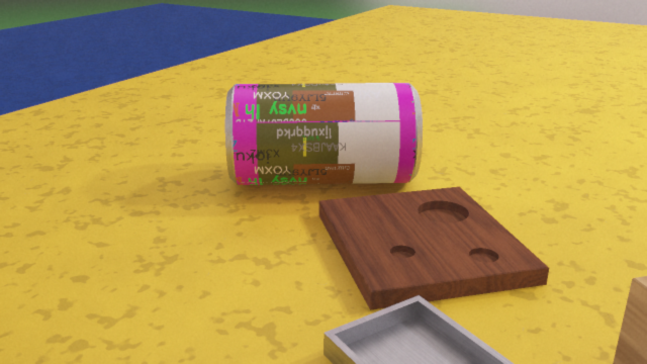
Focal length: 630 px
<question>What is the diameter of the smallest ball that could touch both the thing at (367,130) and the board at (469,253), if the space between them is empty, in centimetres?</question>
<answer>1.5 cm</answer>
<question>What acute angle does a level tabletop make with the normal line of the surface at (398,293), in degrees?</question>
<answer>1 deg</answer>
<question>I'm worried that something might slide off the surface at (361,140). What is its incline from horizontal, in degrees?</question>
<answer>78 deg</answer>
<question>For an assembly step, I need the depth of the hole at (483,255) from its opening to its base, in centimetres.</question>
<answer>0.3 cm</answer>
